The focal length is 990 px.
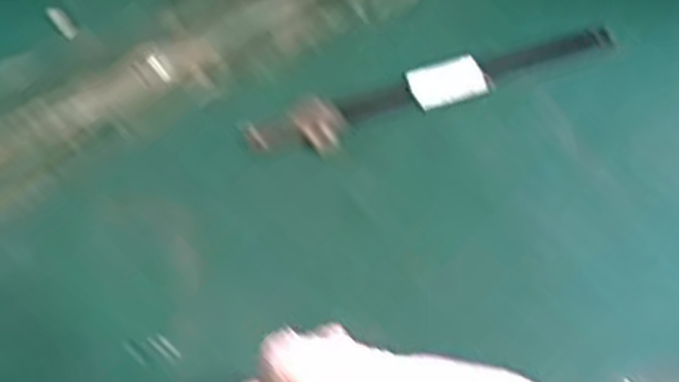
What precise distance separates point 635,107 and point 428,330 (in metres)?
0.141

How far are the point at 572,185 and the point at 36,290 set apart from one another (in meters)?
0.230

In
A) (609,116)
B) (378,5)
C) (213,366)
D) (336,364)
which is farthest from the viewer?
(378,5)

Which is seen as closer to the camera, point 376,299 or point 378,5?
point 376,299

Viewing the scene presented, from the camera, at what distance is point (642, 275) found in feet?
1.338

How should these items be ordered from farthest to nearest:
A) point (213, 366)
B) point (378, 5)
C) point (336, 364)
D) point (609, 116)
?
point (378, 5)
point (609, 116)
point (213, 366)
point (336, 364)

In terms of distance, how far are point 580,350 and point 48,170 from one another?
0.795 ft

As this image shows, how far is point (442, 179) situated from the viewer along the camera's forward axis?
17.26 inches

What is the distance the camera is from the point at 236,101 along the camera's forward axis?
46.1 centimetres

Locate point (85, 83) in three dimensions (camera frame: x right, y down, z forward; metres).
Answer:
(-0.116, -0.049, 0.474)

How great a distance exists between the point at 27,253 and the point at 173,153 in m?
0.074

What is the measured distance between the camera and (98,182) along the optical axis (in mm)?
445

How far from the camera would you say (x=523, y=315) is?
40.7 cm

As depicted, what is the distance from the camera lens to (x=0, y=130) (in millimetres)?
463

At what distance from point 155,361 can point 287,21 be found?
0.178m

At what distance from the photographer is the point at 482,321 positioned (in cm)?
40.7

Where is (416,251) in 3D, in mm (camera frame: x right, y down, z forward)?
(33, 26, 424)

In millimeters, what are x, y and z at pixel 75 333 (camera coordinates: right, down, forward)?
(-105, 57, 408)

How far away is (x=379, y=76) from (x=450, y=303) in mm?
115

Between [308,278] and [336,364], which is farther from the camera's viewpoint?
[308,278]

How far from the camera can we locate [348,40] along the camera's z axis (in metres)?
0.479

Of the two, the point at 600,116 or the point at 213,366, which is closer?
the point at 213,366

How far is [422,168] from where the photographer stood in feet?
1.447
